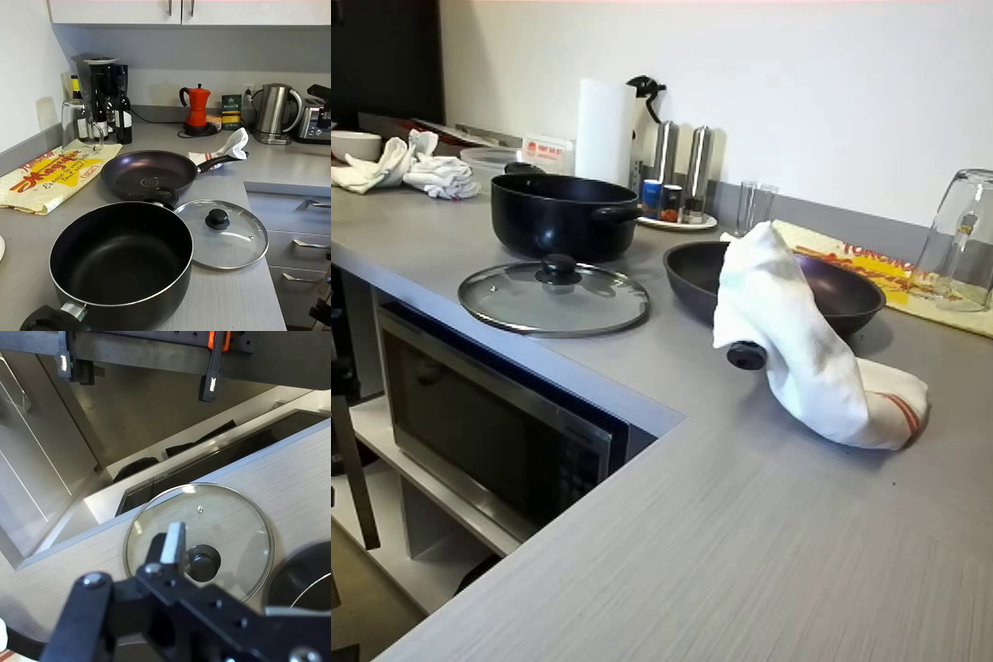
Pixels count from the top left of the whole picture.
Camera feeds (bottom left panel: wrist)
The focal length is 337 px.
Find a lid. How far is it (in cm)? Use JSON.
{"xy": [235, 528], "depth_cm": 55.3}
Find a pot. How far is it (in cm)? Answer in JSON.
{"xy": [319, 564], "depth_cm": 51.8}
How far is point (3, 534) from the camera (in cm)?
57.5
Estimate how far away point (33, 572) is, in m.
0.551
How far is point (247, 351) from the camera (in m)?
0.517
